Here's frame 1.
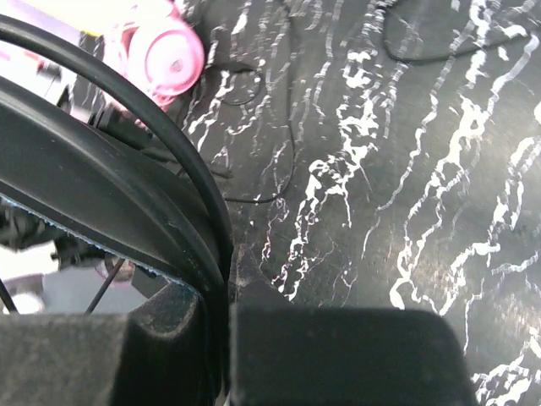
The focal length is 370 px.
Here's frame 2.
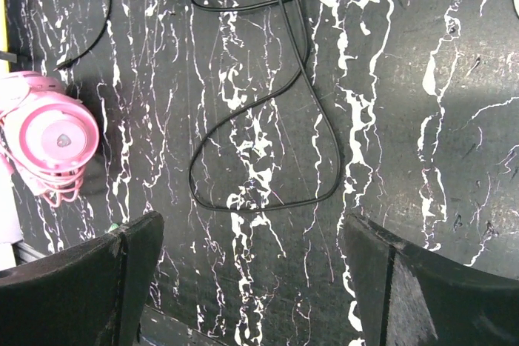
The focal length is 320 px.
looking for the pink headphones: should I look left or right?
left
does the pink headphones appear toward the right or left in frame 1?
left
